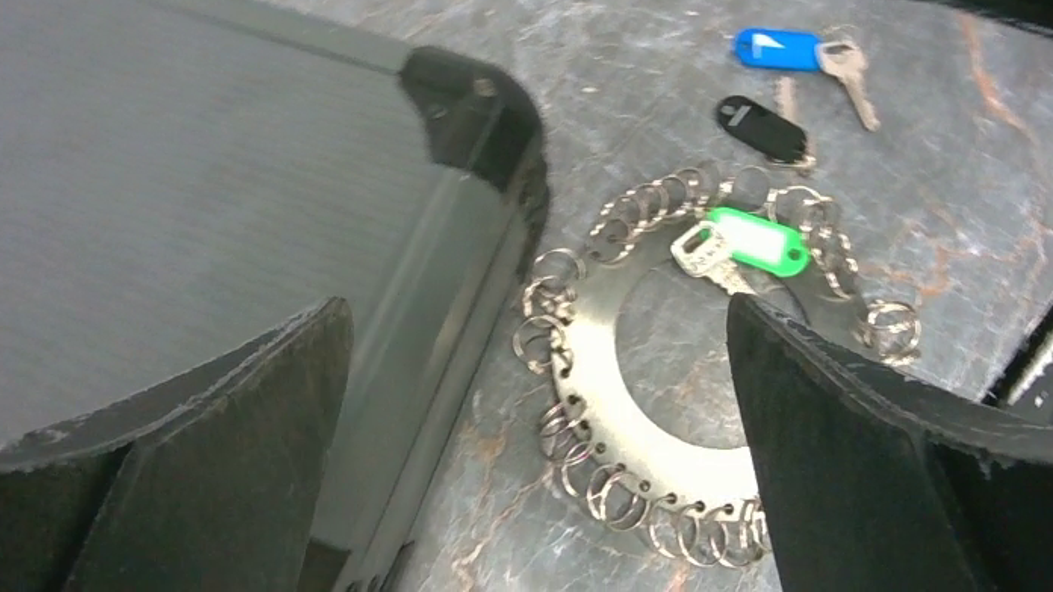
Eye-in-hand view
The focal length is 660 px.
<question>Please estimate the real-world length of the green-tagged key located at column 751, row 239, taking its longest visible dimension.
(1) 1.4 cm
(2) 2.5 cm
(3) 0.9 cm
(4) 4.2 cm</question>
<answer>4</answer>
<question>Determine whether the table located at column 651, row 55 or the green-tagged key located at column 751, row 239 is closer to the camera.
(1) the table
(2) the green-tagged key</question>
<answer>2</answer>
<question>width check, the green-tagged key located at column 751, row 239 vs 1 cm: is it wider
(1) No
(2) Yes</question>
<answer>2</answer>
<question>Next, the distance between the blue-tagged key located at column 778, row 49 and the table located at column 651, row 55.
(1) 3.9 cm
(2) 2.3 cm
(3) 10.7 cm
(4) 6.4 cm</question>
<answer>4</answer>
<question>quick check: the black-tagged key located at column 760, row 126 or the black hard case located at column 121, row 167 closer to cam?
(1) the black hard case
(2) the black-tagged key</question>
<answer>1</answer>
